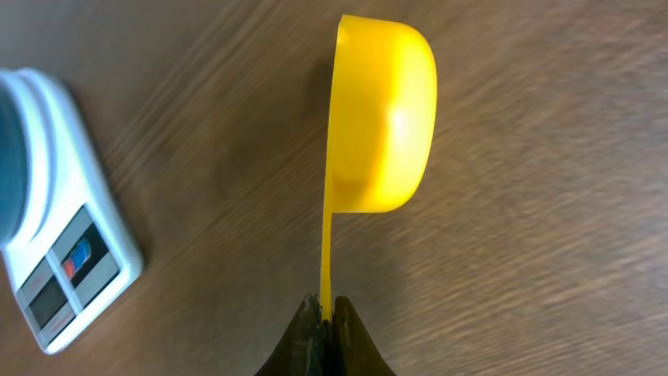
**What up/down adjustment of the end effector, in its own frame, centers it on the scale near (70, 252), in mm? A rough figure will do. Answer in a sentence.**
The gripper's vertical error to the scale near (70, 252), expressed in its own frame, is 77 mm down.

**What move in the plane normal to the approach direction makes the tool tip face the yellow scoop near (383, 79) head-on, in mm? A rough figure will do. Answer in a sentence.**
To aim the arm at the yellow scoop, jog it 16 mm to the right and 58 mm up.

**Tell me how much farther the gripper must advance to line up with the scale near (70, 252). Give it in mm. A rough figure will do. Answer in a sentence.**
Moving straight along its axis, the tool tip reaches the level of the scale near (70, 252) after 134 mm.

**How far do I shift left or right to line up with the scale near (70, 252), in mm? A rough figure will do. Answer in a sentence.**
The left/right gap between the gripper fingers and the scale near (70, 252) measures 195 mm to the left.

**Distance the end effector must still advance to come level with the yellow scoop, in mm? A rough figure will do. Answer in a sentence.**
To be level with the yellow scoop, the gripper must still advance 38 mm.

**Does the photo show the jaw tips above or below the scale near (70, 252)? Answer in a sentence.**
The jaw tips appear below the scale near (70, 252) in the photo.

